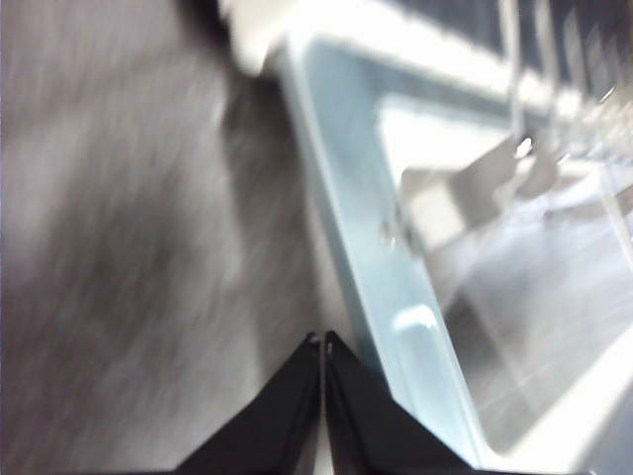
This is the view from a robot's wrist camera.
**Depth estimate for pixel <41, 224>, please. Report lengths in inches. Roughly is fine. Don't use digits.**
four inches

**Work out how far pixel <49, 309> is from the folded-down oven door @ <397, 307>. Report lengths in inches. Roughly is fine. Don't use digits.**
four inches

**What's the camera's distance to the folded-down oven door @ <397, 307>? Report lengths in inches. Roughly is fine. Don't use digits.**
seven inches

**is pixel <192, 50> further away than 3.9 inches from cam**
yes

